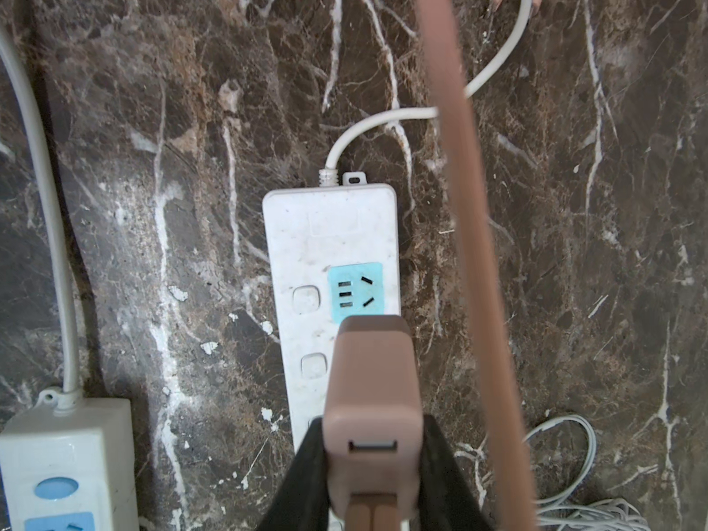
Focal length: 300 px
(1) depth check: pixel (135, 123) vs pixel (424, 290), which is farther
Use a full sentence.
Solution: For pixel (135, 123) versus pixel (424, 290), the deeper object is pixel (424, 290).
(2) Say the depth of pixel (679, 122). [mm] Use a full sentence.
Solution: In this image, the depth of pixel (679, 122) is roughly 232mm.
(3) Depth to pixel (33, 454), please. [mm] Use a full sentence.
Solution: Pixel (33, 454) has a depth from the camera of 178mm.
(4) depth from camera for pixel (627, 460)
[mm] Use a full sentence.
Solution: The distance from the camera to pixel (627, 460) is 301mm.
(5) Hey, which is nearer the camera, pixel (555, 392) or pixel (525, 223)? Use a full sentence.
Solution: Between pixel (525, 223) and pixel (555, 392), the nearer to the camera turns out to be pixel (525, 223).
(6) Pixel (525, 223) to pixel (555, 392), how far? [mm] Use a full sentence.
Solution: The Euclidean distance from pixel (525, 223) to pixel (555, 392) measures 157mm.
